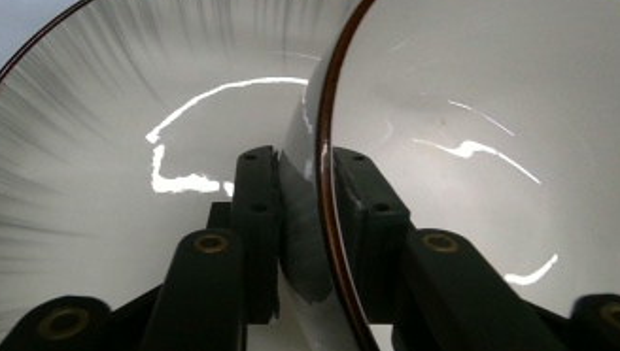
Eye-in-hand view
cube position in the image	no cube in view
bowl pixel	(515, 99)
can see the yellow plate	0
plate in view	1
